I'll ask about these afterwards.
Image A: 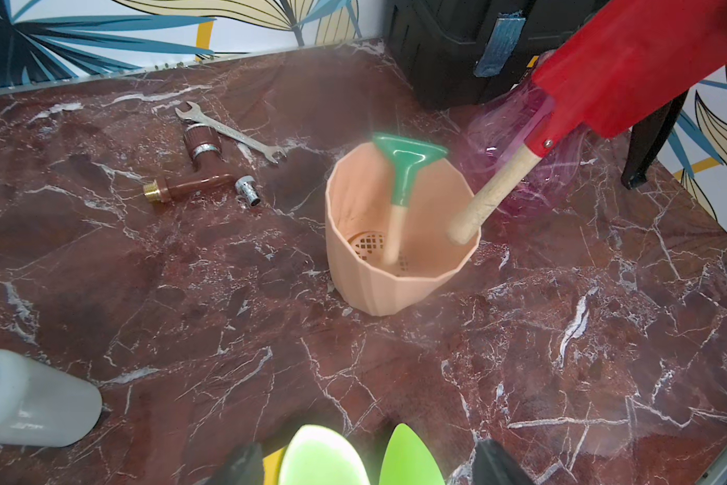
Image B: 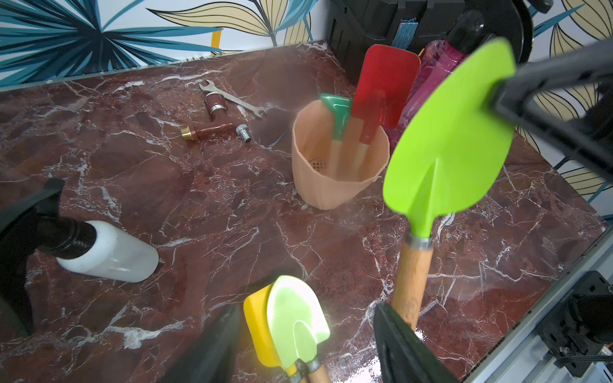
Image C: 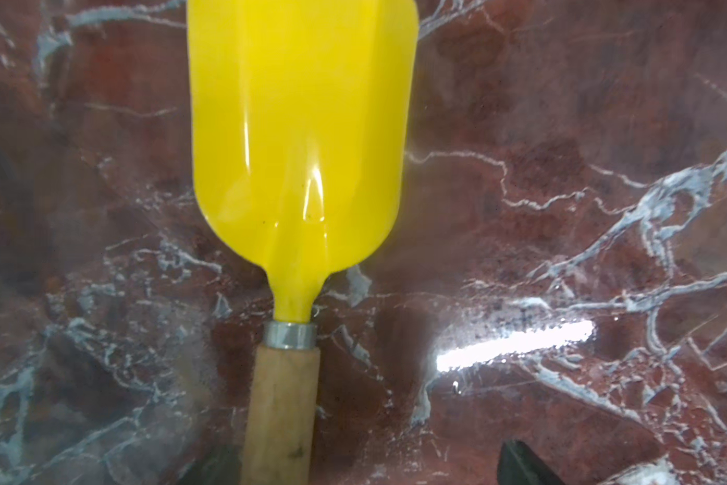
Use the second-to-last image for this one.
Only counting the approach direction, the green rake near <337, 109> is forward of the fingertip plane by twenty-seven centimetres.
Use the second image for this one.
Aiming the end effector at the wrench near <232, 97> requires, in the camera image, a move up.
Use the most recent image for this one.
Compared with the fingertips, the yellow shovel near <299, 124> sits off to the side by two centimetres left.
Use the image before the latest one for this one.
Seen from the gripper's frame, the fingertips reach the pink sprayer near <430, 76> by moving twenty-one centimetres right, nine centimetres up and thirty-three centimetres forward.
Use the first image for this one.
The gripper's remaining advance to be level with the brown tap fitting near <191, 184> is thirty-two centimetres.
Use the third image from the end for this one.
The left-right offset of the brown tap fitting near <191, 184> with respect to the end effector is nineteen centimetres left.
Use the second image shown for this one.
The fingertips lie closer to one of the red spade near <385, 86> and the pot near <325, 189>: the pot.
